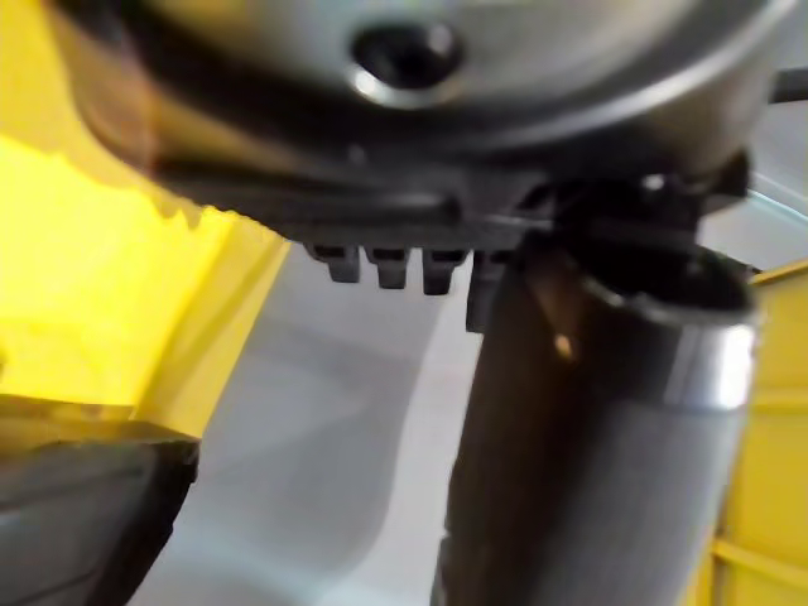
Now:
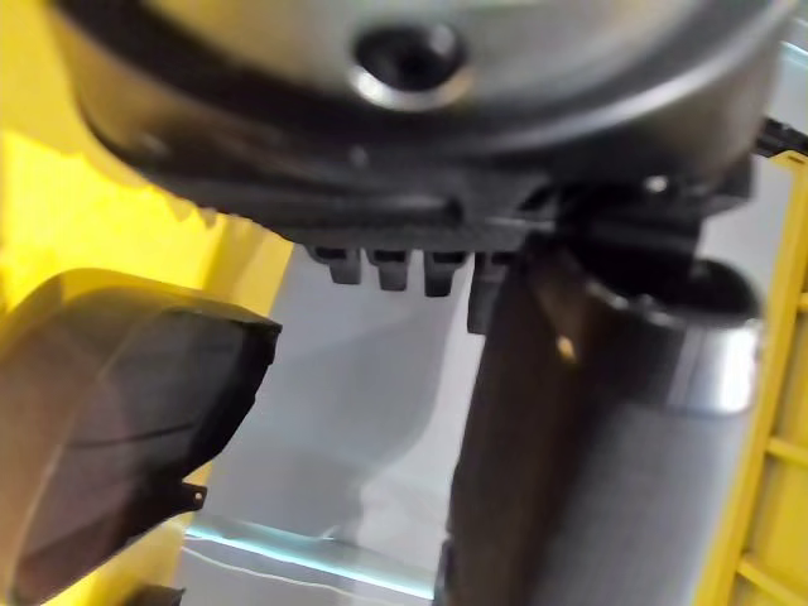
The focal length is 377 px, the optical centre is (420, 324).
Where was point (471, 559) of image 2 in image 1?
on the gripper
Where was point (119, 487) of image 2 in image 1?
out of view
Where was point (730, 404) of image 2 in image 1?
on the gripper
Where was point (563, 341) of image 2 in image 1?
on the gripper
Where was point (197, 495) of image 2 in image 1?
out of view
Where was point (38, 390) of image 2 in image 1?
out of view
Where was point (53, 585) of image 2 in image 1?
out of view
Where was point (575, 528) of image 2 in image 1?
on the gripper
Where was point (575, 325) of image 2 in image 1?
on the gripper
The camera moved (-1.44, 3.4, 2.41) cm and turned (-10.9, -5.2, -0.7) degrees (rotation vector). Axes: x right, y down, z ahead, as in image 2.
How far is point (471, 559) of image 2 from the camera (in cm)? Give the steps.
In image 1: it moves with the camera, so can't triangulate
Estimated depth ≈ 6.3 cm
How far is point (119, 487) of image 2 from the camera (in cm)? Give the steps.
In image 1: out of view, so can't triangulate
Estimated depth ≈ 19.6 cm
